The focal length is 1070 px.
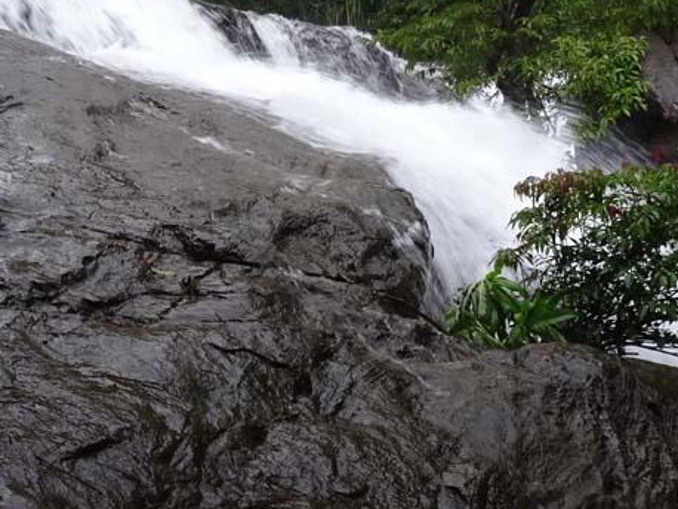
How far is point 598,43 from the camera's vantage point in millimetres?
10321

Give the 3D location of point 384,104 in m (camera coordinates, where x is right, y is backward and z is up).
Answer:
(0.50, -12.03, 1.70)

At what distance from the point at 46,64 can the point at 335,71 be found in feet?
21.6

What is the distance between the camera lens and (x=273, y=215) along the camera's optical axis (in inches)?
200

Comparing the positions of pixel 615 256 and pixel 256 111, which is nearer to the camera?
pixel 615 256

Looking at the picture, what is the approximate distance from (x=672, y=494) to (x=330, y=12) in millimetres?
16968

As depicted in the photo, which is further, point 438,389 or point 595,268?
point 595,268

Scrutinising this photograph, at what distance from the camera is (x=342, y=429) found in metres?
3.59

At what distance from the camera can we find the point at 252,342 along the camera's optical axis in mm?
3929

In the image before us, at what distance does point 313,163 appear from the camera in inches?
246

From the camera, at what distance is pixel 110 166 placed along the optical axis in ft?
17.1

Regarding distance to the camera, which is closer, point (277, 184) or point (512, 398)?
point (512, 398)

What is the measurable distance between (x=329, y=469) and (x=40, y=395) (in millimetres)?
916

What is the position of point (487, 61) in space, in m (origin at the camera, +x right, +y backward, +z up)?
(1.61, -11.67, 2.11)

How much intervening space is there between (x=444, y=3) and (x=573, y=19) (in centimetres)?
147

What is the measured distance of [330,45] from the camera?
1325cm

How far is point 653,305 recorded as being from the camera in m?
5.86

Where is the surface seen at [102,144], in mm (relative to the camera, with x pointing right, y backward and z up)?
(-1220, -5453, 570)

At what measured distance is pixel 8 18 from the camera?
32.8 feet

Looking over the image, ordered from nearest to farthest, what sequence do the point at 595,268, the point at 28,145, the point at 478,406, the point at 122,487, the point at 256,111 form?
the point at 122,487
the point at 478,406
the point at 28,145
the point at 595,268
the point at 256,111

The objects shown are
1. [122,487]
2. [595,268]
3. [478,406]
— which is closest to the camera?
[122,487]

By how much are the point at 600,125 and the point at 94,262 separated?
24.3 ft

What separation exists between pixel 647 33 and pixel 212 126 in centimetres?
817
